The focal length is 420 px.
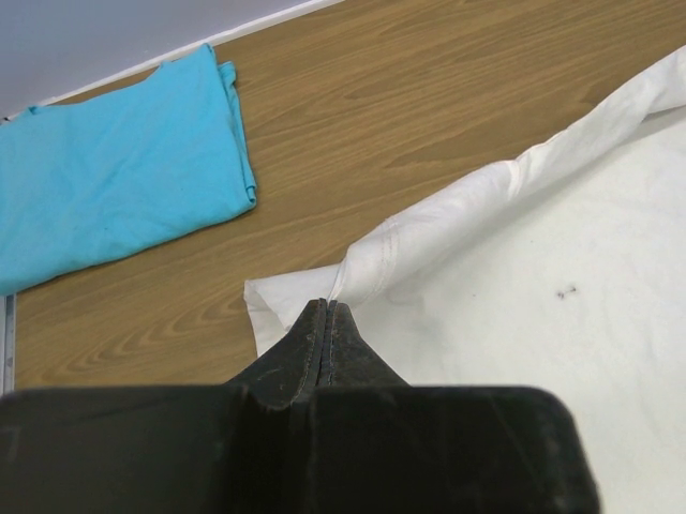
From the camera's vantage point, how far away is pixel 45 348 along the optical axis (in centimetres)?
35.4

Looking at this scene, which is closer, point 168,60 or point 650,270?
point 650,270

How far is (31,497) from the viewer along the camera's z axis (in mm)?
29

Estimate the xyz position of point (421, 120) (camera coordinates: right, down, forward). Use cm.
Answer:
(7.1, -13.4, 39.4)

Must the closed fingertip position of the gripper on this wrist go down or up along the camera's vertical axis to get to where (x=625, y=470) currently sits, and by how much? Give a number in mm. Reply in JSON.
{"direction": "down", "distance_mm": 115}

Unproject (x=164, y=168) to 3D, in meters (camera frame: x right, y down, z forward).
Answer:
(-0.171, -0.089, 0.393)

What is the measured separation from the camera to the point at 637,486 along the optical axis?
258 millimetres

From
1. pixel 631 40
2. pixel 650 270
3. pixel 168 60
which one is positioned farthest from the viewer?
pixel 168 60

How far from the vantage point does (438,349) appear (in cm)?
30.8

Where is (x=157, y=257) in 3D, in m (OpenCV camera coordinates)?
(-0.169, -0.005, 0.374)

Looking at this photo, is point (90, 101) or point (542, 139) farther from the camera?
point (90, 101)

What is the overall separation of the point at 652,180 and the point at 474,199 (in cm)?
16.9

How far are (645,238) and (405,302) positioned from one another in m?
0.191

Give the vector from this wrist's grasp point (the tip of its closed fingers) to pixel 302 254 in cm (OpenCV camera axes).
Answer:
(-3.1, -2.4, 20.7)

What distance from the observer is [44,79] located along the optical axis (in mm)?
474

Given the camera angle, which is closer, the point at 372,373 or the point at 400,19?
the point at 372,373

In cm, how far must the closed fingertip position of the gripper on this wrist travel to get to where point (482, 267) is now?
21.1

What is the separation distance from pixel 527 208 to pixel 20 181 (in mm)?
470

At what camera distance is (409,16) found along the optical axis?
45.1 cm

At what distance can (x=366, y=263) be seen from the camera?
0.222 metres

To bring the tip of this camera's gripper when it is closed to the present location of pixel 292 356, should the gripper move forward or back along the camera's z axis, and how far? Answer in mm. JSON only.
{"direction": "back", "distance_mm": 57}

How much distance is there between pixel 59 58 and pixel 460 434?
58.6 centimetres

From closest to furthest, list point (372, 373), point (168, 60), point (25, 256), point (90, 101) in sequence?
point (372, 373), point (25, 256), point (90, 101), point (168, 60)

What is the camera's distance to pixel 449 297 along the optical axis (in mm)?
321

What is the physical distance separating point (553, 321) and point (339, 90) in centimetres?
29.4

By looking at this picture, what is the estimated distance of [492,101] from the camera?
0.391m
